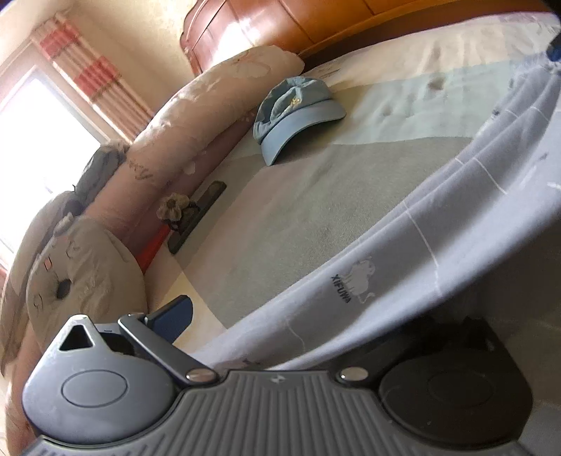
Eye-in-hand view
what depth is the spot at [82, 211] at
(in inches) 19.8 in
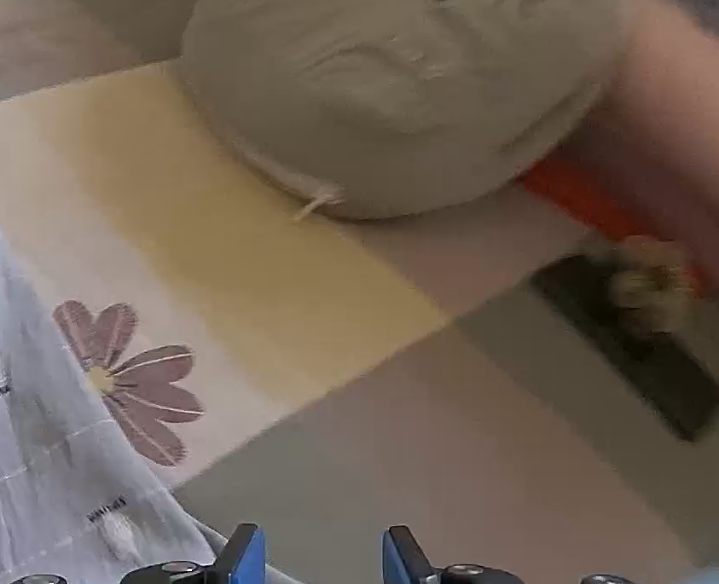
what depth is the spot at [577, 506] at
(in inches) 11.9 in
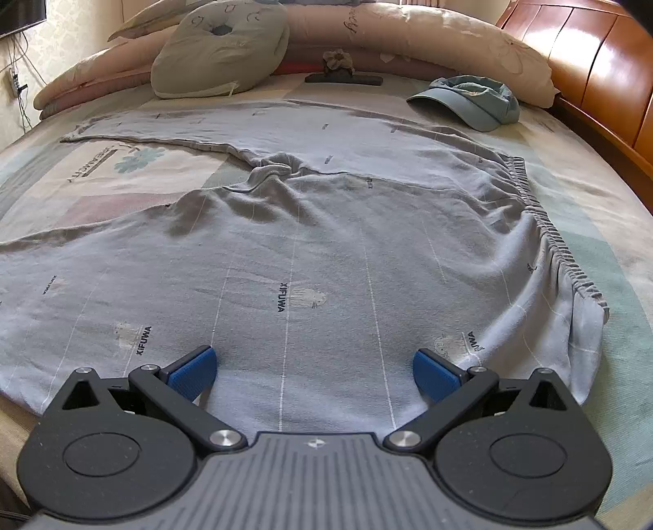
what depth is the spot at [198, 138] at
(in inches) 13.2 in
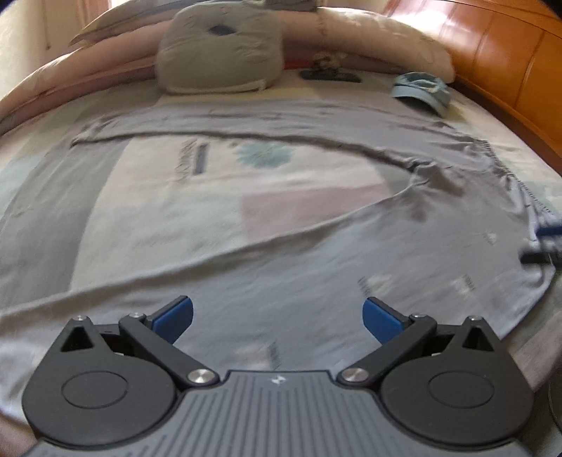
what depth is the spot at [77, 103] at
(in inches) 21.6 in
